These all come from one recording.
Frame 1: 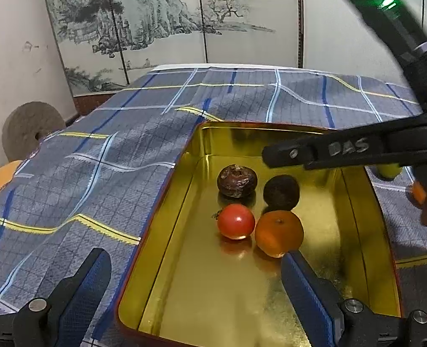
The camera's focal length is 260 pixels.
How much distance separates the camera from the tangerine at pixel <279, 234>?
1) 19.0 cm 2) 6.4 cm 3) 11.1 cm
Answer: 1) 19.0 cm
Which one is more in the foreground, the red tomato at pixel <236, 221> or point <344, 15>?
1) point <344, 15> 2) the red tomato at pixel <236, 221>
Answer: 2) the red tomato at pixel <236, 221>
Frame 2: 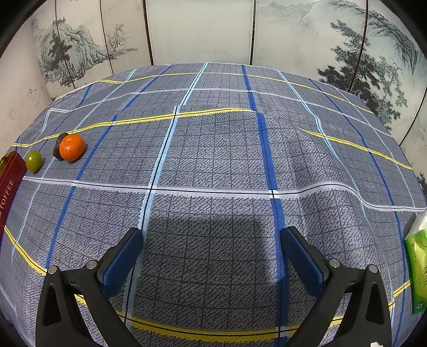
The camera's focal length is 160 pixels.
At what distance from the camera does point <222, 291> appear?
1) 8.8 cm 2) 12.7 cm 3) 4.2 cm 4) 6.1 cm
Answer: 1) 8.8 cm
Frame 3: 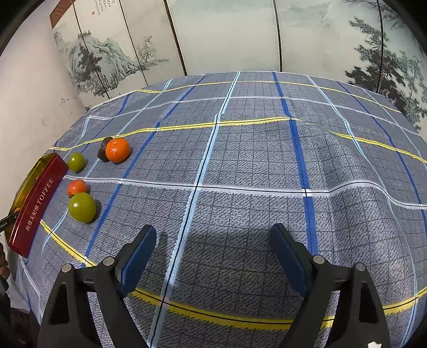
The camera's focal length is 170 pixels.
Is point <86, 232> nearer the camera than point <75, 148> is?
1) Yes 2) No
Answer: 1) Yes
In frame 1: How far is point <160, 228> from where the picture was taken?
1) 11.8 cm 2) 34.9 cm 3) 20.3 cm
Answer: 3) 20.3 cm
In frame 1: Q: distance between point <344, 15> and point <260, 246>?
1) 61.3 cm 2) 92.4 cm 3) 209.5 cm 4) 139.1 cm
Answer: 2) 92.4 cm
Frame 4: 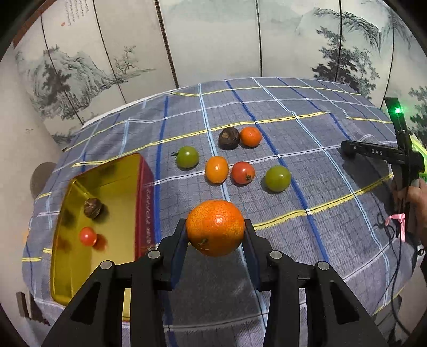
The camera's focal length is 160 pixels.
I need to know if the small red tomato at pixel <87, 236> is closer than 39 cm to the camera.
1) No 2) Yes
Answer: 2) Yes
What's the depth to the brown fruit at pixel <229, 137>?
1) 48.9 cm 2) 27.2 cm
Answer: 2) 27.2 cm
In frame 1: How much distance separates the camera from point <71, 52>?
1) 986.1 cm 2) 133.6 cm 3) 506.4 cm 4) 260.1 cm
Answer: 2) 133.6 cm
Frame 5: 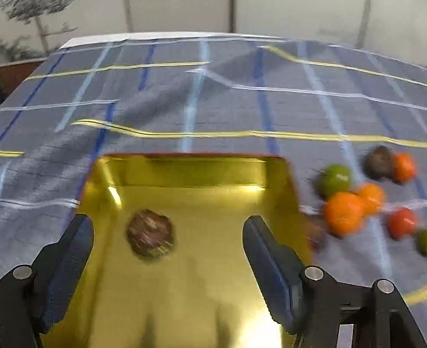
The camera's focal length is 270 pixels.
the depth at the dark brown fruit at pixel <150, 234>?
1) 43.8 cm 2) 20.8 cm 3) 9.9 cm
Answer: 2) 20.8 cm
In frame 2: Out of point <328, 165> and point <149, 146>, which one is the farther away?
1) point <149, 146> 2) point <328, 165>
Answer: 1) point <149, 146>
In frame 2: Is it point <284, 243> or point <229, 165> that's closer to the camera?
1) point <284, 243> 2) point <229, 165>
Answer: 1) point <284, 243>
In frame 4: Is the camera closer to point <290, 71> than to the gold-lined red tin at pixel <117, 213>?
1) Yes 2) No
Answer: 2) No
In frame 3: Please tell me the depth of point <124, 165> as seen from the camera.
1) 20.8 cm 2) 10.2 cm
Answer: 1) 20.8 cm
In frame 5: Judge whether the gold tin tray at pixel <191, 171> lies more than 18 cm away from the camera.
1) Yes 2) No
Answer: 1) Yes
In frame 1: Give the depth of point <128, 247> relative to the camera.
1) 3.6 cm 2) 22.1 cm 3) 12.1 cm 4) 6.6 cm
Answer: 2) 22.1 cm
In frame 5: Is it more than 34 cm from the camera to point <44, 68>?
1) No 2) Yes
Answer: 2) Yes
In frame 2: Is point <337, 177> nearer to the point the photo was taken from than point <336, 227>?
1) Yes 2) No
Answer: 2) No
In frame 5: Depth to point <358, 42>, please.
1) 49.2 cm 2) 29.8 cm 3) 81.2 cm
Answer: 3) 81.2 cm
